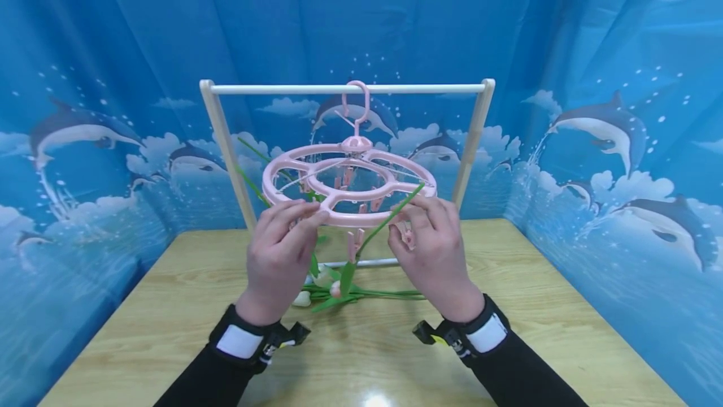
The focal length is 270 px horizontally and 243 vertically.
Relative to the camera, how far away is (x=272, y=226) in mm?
321

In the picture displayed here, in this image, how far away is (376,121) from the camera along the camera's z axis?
59.8 centimetres

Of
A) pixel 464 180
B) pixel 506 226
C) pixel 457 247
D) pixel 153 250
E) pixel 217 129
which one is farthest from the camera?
pixel 506 226

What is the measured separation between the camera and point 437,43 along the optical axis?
505 mm

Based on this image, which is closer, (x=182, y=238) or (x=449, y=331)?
(x=449, y=331)

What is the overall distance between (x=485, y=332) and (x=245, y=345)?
0.947ft

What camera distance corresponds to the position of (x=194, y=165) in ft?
2.058

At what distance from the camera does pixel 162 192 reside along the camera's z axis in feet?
2.230

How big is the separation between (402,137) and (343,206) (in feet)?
0.739

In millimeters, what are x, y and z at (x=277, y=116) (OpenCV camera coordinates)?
(-185, -211, 582)

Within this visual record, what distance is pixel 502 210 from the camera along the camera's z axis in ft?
2.737

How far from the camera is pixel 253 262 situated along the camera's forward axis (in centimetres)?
31.5

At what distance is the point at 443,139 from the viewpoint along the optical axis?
63.3cm

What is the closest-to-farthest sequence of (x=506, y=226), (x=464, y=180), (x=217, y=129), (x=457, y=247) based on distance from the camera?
(x=457, y=247) < (x=217, y=129) < (x=464, y=180) < (x=506, y=226)

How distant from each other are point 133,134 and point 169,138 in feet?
0.242

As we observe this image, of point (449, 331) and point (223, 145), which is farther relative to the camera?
point (223, 145)

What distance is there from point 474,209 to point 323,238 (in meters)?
0.473

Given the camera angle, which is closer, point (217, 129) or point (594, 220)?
point (217, 129)

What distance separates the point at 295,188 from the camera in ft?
1.863

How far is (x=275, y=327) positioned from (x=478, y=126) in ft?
1.504

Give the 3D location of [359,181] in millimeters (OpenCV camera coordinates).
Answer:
(-7, -64, 695)

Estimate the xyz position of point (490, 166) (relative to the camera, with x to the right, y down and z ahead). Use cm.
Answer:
(33.6, -10.7, 70.4)

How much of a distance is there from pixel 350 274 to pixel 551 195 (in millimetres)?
552
